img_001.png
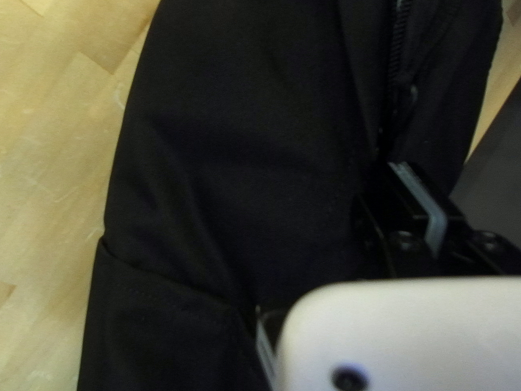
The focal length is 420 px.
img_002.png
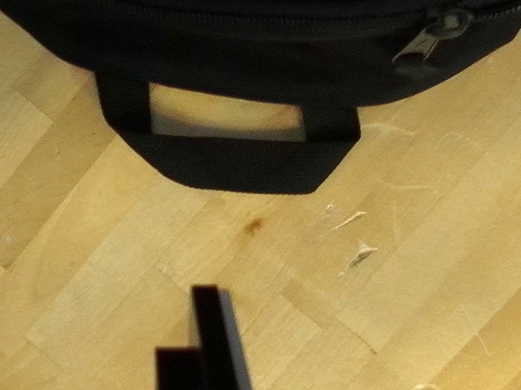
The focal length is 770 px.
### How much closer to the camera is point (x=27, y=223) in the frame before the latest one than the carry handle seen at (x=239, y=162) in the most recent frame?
84 millimeters

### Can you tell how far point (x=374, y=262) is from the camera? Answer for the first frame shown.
approximately 119 millimeters

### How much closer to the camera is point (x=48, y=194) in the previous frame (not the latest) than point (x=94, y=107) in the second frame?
79 millimeters

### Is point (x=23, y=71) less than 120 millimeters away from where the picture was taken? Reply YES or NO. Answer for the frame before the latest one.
NO

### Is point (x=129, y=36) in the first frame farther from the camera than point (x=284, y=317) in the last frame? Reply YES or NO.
NO

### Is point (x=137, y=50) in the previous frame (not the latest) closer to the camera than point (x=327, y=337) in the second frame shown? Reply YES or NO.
YES

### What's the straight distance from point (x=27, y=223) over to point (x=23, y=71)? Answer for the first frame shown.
approximately 106 millimeters

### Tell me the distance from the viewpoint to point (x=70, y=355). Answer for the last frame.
approximately 376 millimeters

